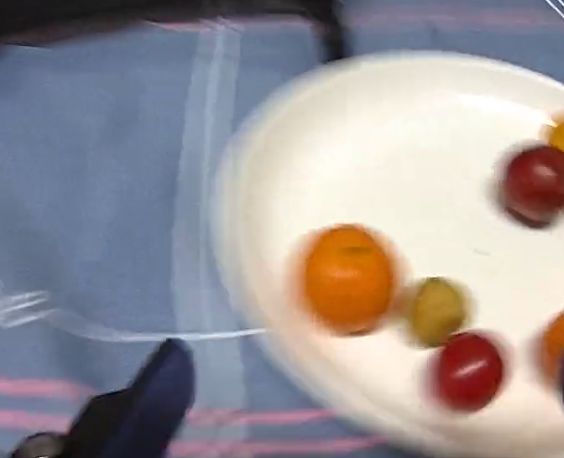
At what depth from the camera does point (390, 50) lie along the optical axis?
363mm

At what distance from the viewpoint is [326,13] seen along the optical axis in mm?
361

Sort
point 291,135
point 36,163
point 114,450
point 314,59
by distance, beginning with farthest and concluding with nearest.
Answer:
1. point 314,59
2. point 36,163
3. point 291,135
4. point 114,450

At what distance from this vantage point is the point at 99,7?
1.219ft

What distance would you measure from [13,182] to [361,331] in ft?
0.721

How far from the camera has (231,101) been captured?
33.1cm

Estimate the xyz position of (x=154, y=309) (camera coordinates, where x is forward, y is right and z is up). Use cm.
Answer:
(23.0, -5.9, -3.6)

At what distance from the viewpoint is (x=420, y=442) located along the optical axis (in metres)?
0.154

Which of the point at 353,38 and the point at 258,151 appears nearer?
the point at 258,151

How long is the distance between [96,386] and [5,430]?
4.9 cm

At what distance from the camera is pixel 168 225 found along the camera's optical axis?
0.259 m

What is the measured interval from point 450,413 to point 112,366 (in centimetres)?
14.1

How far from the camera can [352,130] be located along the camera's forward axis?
0.940 feet

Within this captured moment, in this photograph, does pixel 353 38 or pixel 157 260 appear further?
pixel 353 38

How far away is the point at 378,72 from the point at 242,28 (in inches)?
6.06

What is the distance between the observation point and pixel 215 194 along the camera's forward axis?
0.274 meters

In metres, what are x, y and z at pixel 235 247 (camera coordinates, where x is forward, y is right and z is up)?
(0.209, -0.019, -0.007)

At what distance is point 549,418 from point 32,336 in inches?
8.69

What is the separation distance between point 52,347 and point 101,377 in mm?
25

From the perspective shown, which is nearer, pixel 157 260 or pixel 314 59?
pixel 157 260

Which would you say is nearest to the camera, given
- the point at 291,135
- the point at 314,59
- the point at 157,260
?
the point at 157,260

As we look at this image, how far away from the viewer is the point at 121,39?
386 mm

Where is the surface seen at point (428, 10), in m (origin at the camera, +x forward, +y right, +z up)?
(0.398, 0.120, 0.187)
